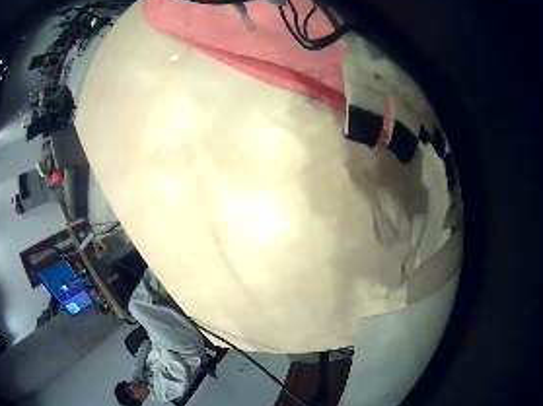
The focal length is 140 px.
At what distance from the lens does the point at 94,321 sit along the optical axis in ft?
1.505

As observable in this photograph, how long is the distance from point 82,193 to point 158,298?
125.77 inches

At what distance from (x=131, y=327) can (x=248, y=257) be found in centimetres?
226.9

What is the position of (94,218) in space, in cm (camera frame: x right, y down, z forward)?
(-353.3, 12.9, 147.9)

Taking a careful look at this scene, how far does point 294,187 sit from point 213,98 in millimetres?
105

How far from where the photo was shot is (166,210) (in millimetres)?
154

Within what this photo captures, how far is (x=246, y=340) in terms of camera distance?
19.8cm

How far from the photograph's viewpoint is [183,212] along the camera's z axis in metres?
0.150

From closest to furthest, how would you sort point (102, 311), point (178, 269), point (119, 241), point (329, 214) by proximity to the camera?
point (329, 214), point (178, 269), point (102, 311), point (119, 241)

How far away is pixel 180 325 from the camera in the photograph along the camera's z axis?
51.8 cm

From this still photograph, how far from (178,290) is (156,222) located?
0.475ft

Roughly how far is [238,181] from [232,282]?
0.125 meters

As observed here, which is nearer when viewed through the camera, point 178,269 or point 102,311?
point 178,269

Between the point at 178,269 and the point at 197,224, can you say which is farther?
the point at 178,269

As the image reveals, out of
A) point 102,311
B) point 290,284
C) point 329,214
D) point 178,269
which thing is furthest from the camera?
point 102,311

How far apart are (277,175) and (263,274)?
0.340ft

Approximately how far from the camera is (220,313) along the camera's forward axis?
7.41 inches

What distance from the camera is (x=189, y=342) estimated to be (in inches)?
19.89

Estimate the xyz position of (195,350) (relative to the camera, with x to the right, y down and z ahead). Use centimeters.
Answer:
(-34.3, 88.4, 50.9)

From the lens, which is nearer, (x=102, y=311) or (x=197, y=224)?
(x=197, y=224)

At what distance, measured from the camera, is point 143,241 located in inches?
7.23

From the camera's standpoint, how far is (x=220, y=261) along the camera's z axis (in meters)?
0.159

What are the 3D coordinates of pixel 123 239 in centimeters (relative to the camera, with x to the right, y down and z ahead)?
(-209.0, 47.9, 131.3)
